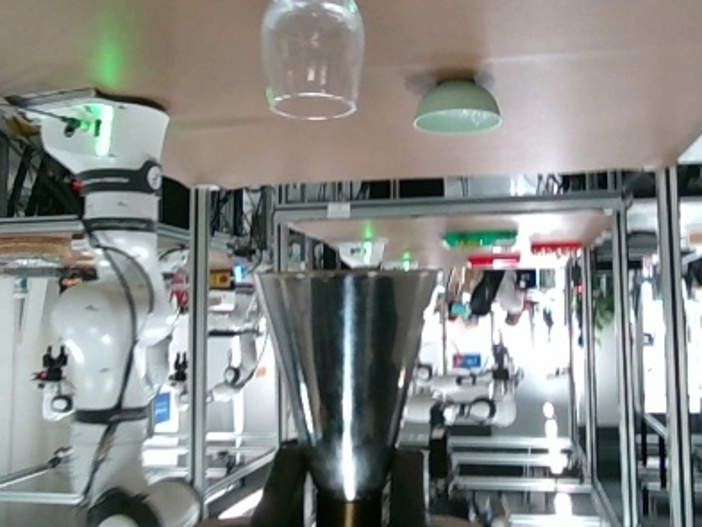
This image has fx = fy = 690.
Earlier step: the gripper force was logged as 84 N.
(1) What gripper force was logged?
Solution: The logged gripper force was 84 N.
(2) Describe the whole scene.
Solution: The view is upside down, showing a robotics lab with a tan tabletop, metal frames and white robot arms. A clear glass and a pale green bowl rest on the tabletop. A shiny metal cone-shaped cup is between the dark gripper fingers in the foreground.
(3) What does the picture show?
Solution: It shows an upside-down view of a robot lab, with a gripper at a shiny metal cup and a glass and a green bowl on a table.
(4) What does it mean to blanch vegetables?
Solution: Boil briefly, then chill in ice water.
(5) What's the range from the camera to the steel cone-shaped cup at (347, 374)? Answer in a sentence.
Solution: From where the picture was taken, the steel cone-shaped cup at (347, 374) is about 0.138 m away.
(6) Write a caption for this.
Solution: A gripper with a metal cup in an upside-down view of a robotics lab.
